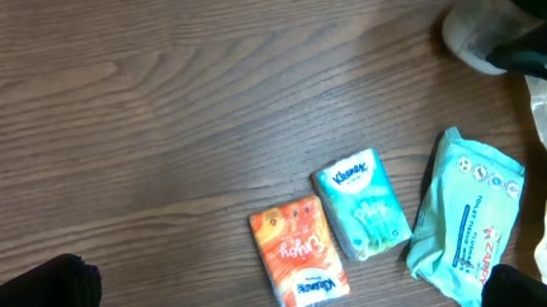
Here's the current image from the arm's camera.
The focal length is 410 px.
Q1. the teal wipes pack located at x=471, y=203 broader than 3 cm
Write 1 for yes and 0 for no.
A1. 1

Q2. What's your best estimate of how long the teal wipes pack located at x=471, y=203 is, in cm?
A2. 11.8 cm.

Q3. how long the orange tissue pack located at x=291, y=228 is, in cm?
A3. 7.3 cm.

Q4. How wide do my fingers need to spread to hold the teal tissue pack located at x=353, y=184, in cm?
A4. 5.1 cm.

Q5. Can I get the width of the orange tissue pack located at x=291, y=228, in cm?
A5. 5.0 cm.

Q6. Please tell me the depth of the teal tissue pack located at x=353, y=184 as seen from the camera. In cm, please.
A6. 30.2 cm.

Q7. Now find how far the orange tissue pack located at x=291, y=228 is from the teal tissue pack located at x=353, y=184. In cm, please.
A7. 5.6 cm.

